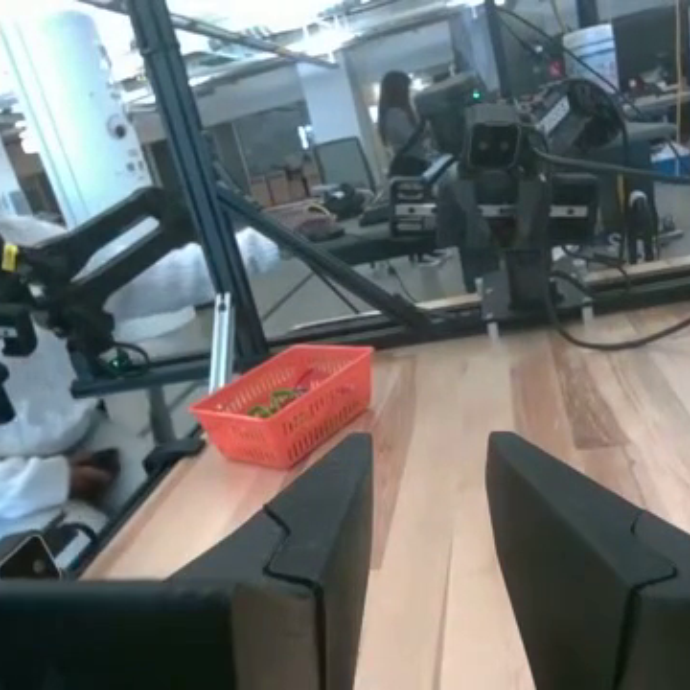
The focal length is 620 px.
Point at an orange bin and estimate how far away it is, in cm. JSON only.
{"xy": [269, 441], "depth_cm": 51.8}
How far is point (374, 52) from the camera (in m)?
4.45
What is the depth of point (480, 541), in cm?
38.7
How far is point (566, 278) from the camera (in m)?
0.72
